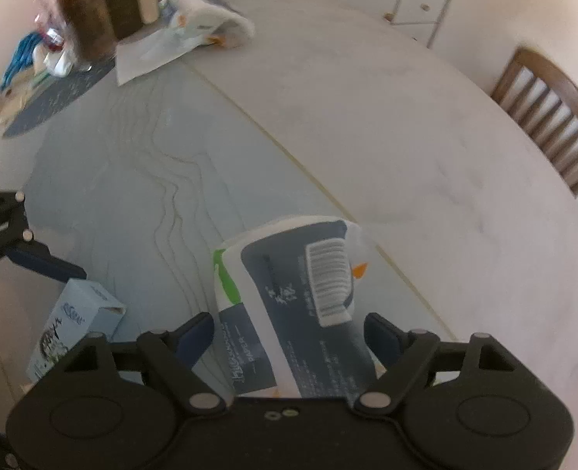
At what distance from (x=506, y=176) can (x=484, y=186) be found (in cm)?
4.6

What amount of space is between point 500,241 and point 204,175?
244mm

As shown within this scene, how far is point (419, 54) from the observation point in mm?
310

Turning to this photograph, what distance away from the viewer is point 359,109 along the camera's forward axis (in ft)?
0.797

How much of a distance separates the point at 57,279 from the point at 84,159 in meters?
0.123

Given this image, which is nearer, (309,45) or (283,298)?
(283,298)

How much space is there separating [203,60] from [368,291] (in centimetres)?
28.1

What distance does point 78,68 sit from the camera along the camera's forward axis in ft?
0.854

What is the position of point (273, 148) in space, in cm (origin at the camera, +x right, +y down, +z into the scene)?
(-1.2, -6.6, 21.5)

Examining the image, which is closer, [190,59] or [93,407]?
[93,407]

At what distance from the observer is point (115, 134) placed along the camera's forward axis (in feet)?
0.705

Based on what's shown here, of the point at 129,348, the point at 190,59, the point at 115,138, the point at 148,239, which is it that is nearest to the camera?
the point at 129,348

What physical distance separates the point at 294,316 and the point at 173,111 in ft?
0.716

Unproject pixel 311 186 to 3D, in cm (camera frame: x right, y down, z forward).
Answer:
(1.6, -3.4, 20.3)

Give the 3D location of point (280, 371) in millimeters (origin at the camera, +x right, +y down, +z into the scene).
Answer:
(-3, 47, 92)

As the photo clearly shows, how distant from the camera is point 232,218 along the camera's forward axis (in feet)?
0.617

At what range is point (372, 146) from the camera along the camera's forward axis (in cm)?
22.5

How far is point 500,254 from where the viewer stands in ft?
0.635

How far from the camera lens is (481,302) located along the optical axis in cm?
17.6

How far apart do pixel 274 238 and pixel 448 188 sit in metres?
0.178

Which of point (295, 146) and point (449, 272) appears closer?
point (449, 272)

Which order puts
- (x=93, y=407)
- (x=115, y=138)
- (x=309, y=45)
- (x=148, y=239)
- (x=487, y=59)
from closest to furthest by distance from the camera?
(x=93, y=407)
(x=148, y=239)
(x=115, y=138)
(x=309, y=45)
(x=487, y=59)

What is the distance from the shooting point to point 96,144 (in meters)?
0.210
